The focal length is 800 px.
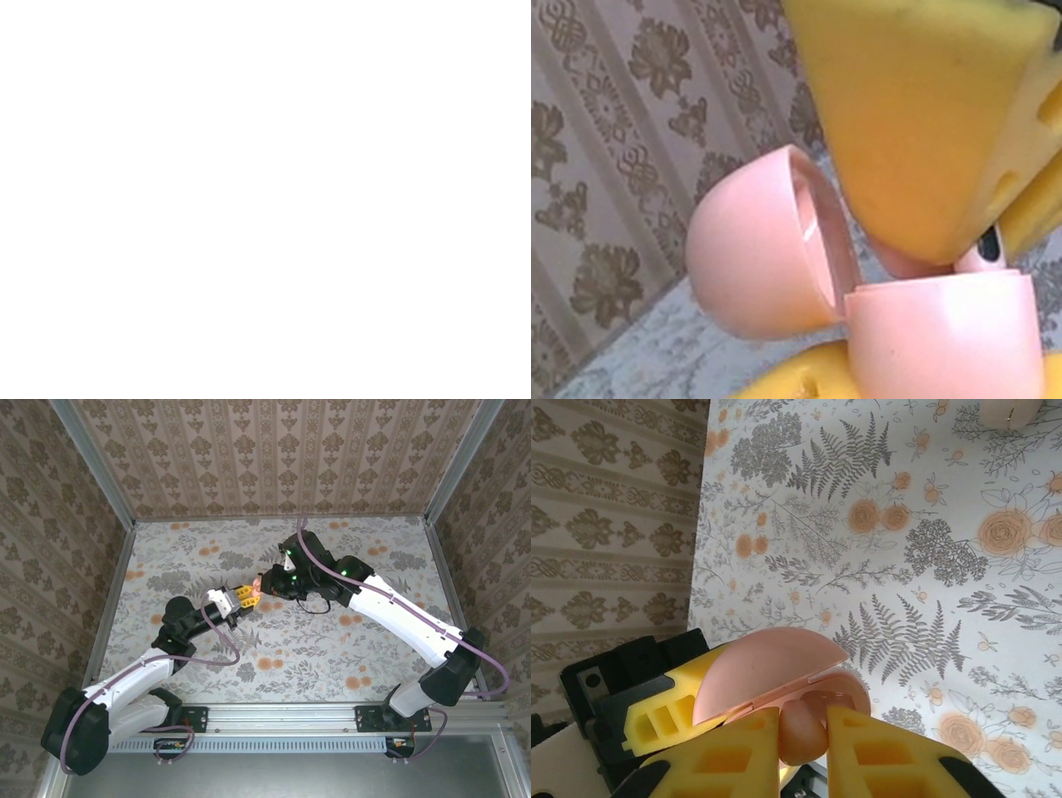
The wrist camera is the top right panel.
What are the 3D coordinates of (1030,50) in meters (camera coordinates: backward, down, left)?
(-0.066, -0.013, -0.020)

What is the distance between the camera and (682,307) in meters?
0.666

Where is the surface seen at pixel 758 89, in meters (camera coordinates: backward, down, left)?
(-0.808, -0.110, 0.036)

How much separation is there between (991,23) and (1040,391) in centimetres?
3.6

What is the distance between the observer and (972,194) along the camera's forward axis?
82mm

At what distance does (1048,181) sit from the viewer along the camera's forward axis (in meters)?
0.100

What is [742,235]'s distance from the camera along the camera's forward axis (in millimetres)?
85

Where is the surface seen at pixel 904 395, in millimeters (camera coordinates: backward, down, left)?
(-77, 18, -10)

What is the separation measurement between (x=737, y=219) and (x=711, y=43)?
69.6cm

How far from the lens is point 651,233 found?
72.8cm

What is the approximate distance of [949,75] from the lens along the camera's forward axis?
0.074 metres

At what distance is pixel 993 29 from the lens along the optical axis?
0.224 feet

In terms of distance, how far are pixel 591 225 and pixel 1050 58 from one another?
64.6 cm

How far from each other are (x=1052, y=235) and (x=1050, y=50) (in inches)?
20.04

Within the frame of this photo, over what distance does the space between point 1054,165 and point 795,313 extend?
0.039 meters

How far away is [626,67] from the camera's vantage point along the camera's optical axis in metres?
0.700

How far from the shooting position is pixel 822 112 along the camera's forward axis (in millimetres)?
91

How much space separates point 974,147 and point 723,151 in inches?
27.98
